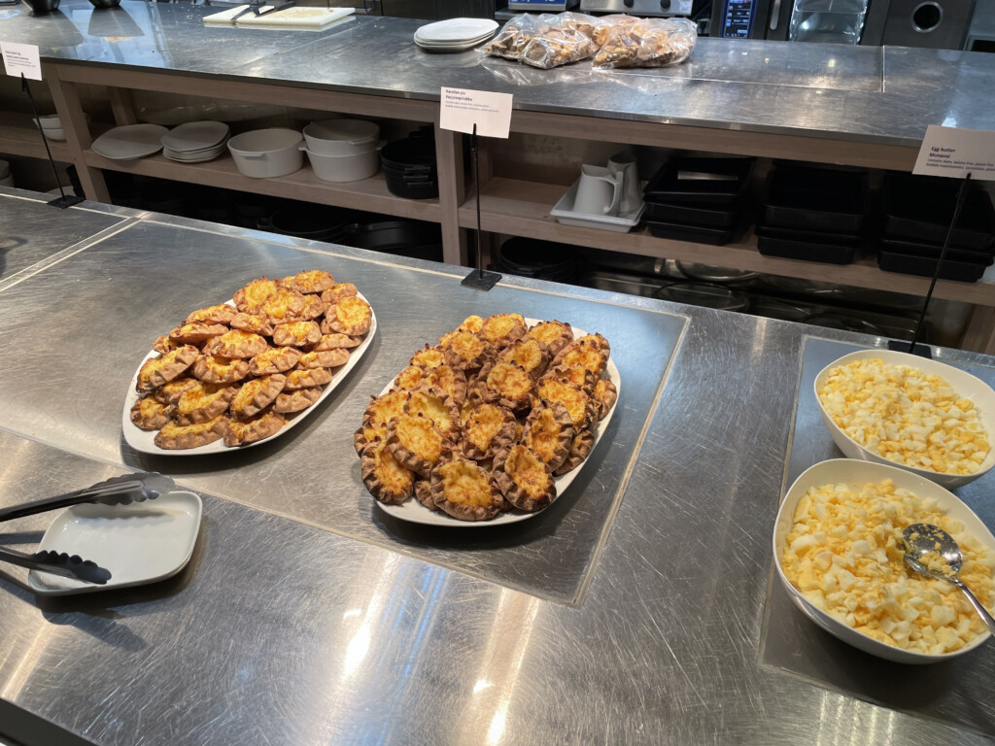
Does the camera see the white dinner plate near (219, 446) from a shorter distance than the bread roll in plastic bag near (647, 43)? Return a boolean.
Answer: True
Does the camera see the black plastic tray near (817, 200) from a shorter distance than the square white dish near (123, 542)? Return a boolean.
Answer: False
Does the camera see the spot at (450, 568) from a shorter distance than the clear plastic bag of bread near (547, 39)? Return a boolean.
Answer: True
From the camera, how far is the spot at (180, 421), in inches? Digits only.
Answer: 56.8
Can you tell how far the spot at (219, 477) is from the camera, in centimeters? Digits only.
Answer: 141.2
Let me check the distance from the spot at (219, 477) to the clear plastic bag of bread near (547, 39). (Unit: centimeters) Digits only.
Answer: 161.2
